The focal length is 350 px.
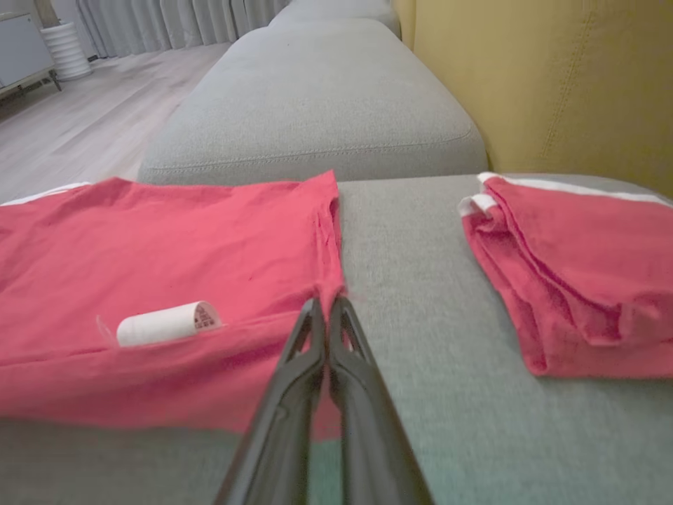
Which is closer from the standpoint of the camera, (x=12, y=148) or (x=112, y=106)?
(x=12, y=148)

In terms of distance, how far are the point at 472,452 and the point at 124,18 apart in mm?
4034

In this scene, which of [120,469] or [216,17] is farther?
[216,17]

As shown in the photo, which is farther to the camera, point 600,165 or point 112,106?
point 112,106

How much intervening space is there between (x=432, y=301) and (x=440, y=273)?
27 millimetres

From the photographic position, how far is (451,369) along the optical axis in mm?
176

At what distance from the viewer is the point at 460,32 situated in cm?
72.6

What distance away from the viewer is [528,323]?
178 millimetres

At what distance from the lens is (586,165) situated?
0.436m

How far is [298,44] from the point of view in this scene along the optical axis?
35.24 inches

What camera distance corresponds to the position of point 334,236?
250 mm

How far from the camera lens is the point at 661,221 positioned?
0.215m

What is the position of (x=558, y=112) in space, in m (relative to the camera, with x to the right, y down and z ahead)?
(0.262, -0.165, 0.424)

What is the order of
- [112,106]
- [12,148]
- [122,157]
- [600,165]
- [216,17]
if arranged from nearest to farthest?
[600,165], [122,157], [12,148], [112,106], [216,17]

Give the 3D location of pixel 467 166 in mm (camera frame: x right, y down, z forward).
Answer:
(191, -125, 522)

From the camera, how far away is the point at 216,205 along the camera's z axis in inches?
12.41

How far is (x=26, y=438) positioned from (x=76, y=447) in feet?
0.099

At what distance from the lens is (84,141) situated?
1565 mm

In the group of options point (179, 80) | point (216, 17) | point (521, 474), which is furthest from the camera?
point (216, 17)

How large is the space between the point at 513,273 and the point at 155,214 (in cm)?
28.0

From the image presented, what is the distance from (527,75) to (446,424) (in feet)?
1.522

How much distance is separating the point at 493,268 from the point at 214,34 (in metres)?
3.643

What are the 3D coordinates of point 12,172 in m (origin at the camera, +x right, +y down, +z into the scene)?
(-1.353, -0.336, 1.376)
